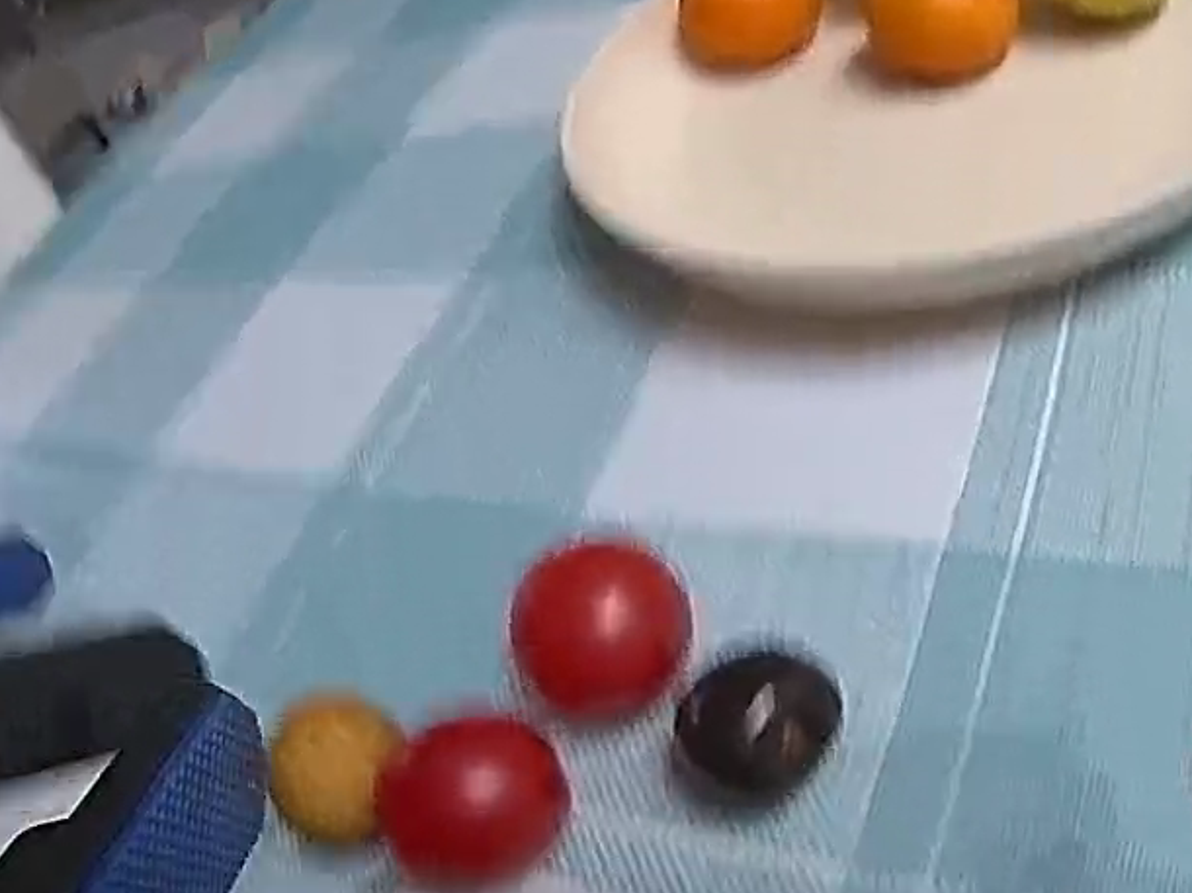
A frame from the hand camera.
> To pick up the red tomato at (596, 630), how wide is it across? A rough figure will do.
It measures about 3 cm.
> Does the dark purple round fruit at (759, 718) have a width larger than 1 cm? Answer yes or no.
Yes
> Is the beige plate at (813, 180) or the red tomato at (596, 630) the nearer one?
The red tomato, by the look of it.
